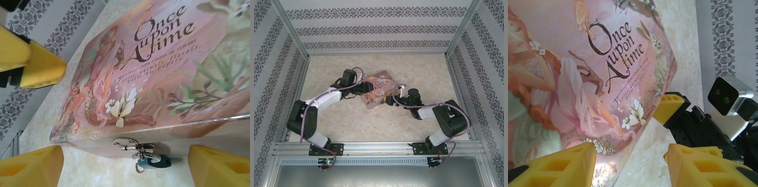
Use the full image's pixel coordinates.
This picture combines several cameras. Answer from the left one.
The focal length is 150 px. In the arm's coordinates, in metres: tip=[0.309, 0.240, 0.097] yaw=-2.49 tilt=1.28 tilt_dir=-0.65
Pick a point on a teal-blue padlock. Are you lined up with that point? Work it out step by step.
Teal-blue padlock: at (155, 161)
Going straight down, the gripper lands at: (187, 178)
Error right in the image ≈ -0.014 m
Error up in the image ≈ 0.010 m
Image right, in the arm's axes = (cos(yaw), sin(yaw)) = (cos(-2.49), sin(-2.49)) = (-0.795, -0.606)
Image up, in the arm's axes = (-sin(yaw), cos(yaw)) = (0.606, -0.795)
Move = error right × image right + error up × image up = -0.014 × (-0.795, -0.606) + 0.010 × (0.606, -0.795) = (0.017, 0.001) m
Target = tip + move = (0.309, 0.240) + (0.017, 0.001) = (0.326, 0.241) m
Distance to move = √(0.017² + 0.001²) = 0.017 m
Lined up (within 0.02 m)? 0.017 < 0.02, so yes
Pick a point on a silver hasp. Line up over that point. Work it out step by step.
Silver hasp: at (129, 144)
Going straight down, the gripper lands at: (187, 178)
Error right in the image ≈ -0.009 m
Error up in the image ≈ 0.012 m
Image right, in the arm's axes = (cos(yaw), sin(yaw)) = (cos(-2.49), sin(-2.49)) = (-0.795, -0.606)
Image up, in the arm's axes = (-sin(yaw), cos(yaw)) = (0.606, -0.795)
Move = error right × image right + error up × image up = -0.009 × (-0.795, -0.606) + 0.012 × (0.606, -0.795) = (0.014, -0.004) m
Target = tip + move = (0.309, 0.240) + (0.014, -0.004) = (0.323, 0.236) m
Distance to move = √(0.014² + (-0.004)²) = 0.015 m
Lined up to begin with (within 0.02 m)? 0.015 < 0.02, so yes
